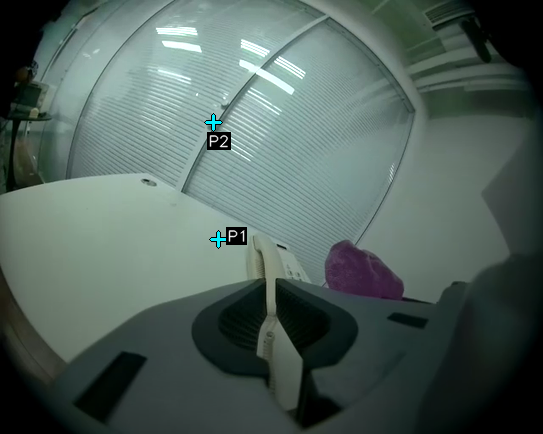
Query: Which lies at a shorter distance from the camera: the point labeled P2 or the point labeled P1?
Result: Of the point labeled P2 and the point labeled P1, nearest the camera position is the point labeled P1.
